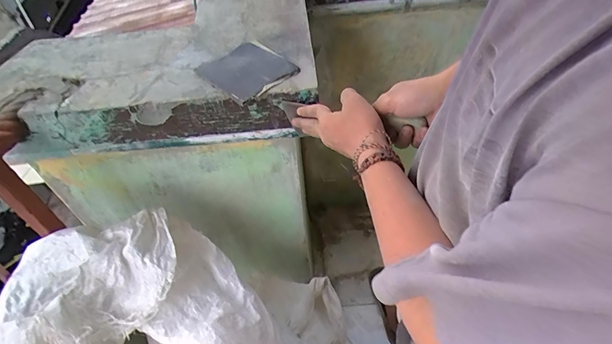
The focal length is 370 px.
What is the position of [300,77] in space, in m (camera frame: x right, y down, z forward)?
(-0.008, -0.141, 0.550)

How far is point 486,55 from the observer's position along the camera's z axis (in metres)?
0.22

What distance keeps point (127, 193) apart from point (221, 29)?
0.37 meters

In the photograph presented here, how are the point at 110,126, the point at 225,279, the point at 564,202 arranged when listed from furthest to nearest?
the point at 225,279
the point at 110,126
the point at 564,202

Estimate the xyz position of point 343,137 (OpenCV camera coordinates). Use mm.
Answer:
(44, -41, 436)

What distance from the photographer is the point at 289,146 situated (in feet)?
2.21

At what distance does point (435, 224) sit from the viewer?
1.105ft

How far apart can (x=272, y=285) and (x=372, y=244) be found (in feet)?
2.33

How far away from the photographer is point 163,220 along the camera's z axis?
62.0 cm

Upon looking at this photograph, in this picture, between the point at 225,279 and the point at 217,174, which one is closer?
the point at 225,279

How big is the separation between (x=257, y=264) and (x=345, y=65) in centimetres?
61.2

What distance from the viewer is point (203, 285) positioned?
1.984 feet

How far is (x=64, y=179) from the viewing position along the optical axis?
70.6 cm

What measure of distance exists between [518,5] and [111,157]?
66.3 centimetres

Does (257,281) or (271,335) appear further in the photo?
(257,281)

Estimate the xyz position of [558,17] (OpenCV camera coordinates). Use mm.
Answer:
(109, -67, 159)

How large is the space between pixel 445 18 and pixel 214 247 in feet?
2.85

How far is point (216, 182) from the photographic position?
0.74 m

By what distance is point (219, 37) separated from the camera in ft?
2.19

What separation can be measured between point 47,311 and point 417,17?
1050 mm

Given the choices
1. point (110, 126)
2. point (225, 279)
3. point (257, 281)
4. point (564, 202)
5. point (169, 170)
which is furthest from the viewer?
point (257, 281)

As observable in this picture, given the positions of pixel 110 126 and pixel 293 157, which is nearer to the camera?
pixel 110 126

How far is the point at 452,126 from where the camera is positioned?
0.904 feet
